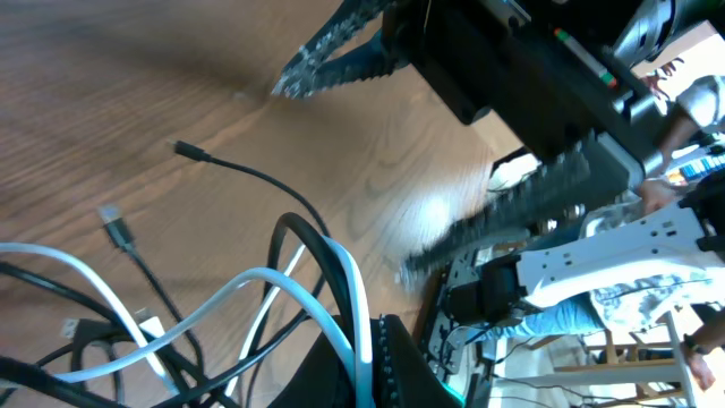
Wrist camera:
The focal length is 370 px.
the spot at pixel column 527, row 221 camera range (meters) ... 0.127
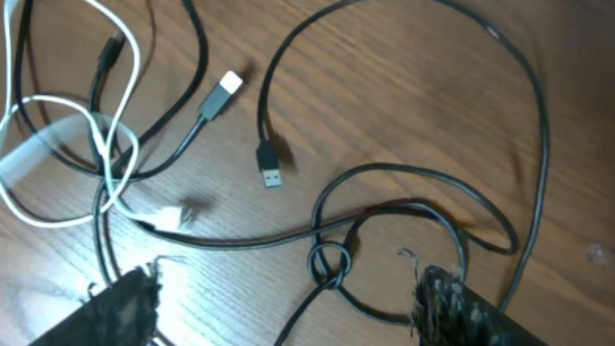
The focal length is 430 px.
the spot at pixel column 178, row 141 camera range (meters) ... 0.326
